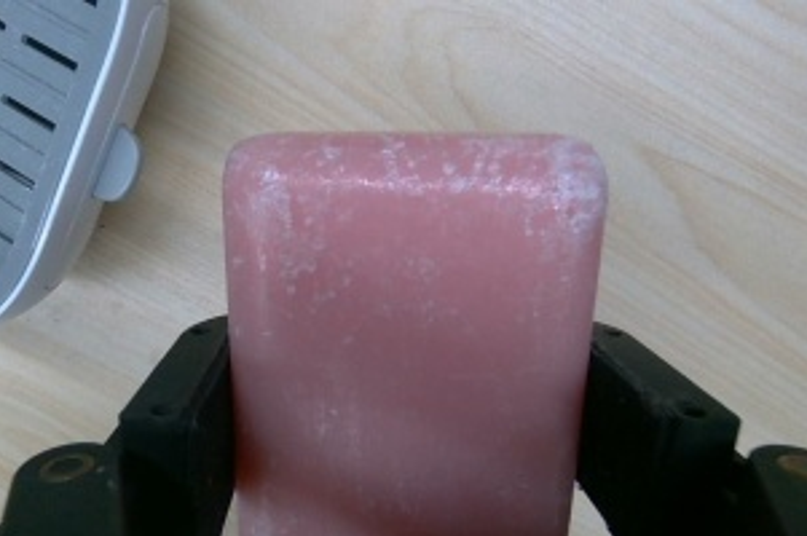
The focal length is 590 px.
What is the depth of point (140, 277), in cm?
20.3
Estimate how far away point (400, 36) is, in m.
0.177
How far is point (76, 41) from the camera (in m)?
0.145
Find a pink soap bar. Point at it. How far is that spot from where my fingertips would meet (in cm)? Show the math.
Where the fingertips would meet: pixel (396, 355), depth: about 11.2 cm
Pink soap bar: pixel (411, 242), depth: about 7.5 cm
Ahead = object depth - fingertip depth = 7.5 - 11.2 = -3.7 cm
Right of the fingertips: about -0.1 cm
Down from the fingertips: about -1.7 cm
Total distance = sqrt(ahead^2 + right^2 + down^2) = sqrt((-3.7)^2 + (-0.1)^2 + (-1.7)^2) = 4.1 cm
